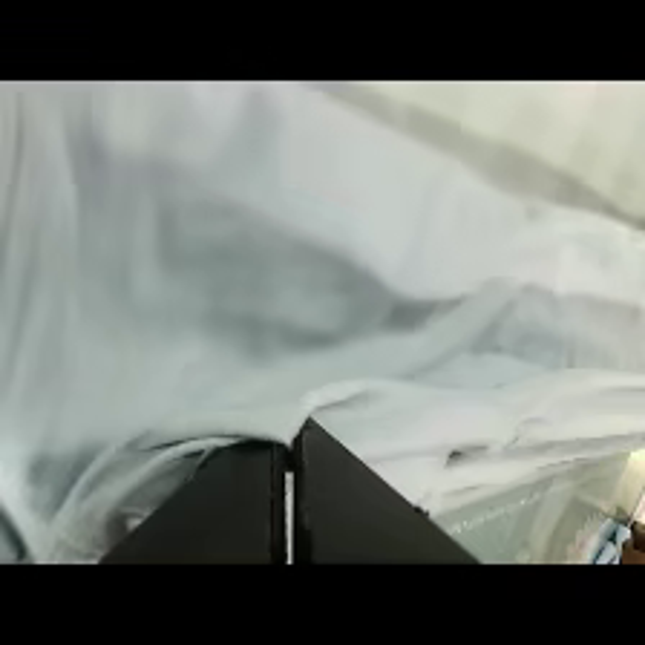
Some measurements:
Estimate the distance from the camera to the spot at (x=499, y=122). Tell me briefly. Its depth is about 0.321 meters.
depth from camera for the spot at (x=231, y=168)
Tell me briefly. Approximately 0.223 meters.
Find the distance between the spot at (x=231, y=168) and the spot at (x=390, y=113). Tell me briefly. Straight line: 0.078 meters.
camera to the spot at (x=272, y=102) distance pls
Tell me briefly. Depth: 0.224 meters.
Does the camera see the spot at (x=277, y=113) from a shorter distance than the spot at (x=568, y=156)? yes
